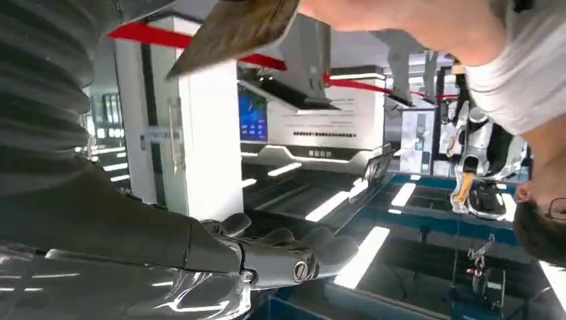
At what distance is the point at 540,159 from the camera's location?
66.3 centimetres

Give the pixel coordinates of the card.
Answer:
[233, 27]

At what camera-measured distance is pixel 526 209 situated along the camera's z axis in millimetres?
690

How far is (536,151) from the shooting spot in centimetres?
67.1

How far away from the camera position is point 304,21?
3.984ft
